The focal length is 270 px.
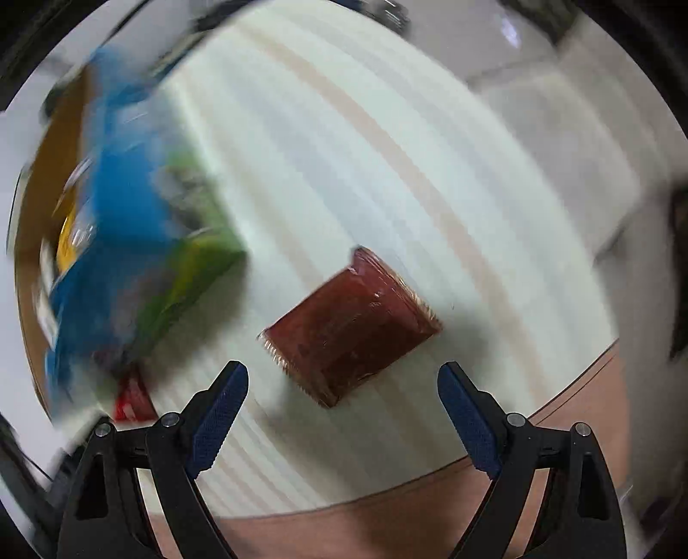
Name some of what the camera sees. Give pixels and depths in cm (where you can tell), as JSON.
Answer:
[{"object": "dark brown packet", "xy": [352, 323], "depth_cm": 15.0}, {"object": "blurred box", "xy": [51, 172]}]

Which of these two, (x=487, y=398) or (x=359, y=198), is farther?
(x=359, y=198)

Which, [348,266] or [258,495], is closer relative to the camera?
[348,266]

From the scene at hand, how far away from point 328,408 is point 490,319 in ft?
0.389

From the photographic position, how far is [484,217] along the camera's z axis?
141mm

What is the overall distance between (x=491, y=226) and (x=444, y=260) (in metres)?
0.038

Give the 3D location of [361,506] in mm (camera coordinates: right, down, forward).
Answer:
(15, 183, 171)

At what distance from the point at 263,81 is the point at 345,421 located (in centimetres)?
27.9

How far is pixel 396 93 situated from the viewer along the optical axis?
0.478 feet

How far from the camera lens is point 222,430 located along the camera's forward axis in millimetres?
80

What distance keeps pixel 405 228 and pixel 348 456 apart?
163 millimetres

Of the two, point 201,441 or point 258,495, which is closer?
point 201,441

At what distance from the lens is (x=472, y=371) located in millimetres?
148

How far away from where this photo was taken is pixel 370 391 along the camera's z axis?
16.2cm

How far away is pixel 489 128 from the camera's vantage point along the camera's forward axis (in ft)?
0.439

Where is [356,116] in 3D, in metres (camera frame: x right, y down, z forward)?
(0.009, -0.120, 0.153)

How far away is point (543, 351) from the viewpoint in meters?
0.136

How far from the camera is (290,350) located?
0.159m
